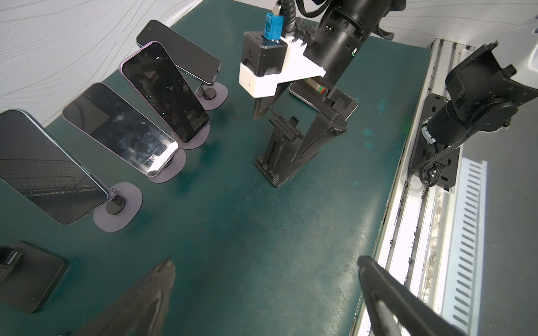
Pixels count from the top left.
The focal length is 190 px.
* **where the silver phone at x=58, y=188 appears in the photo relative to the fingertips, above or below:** Above
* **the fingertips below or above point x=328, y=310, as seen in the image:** Above
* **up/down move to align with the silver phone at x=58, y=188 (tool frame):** 6.0 cm down
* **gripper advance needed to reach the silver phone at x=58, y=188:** 15.9 cm
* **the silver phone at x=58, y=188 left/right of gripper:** Left
